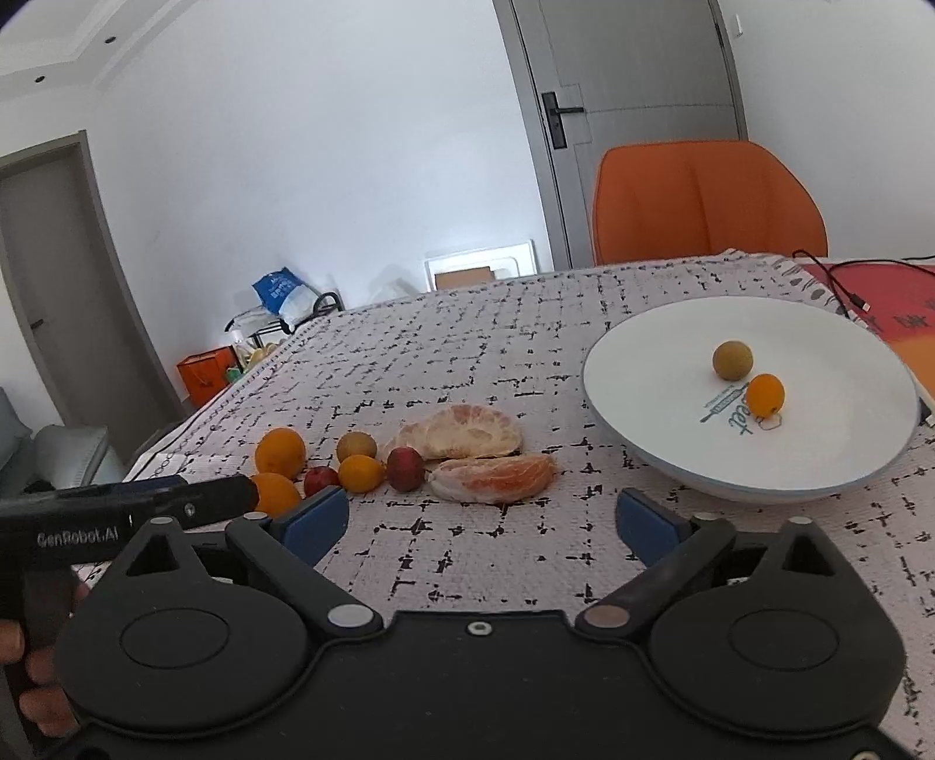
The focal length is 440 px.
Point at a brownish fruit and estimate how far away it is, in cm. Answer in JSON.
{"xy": [404, 463], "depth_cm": 24.3}
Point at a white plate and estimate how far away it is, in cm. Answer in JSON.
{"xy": [848, 413], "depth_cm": 18.6}
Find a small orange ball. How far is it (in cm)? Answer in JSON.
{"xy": [764, 391], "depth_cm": 20.6}
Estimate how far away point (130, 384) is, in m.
2.04
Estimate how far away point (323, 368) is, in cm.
44.4
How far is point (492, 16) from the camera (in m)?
1.23
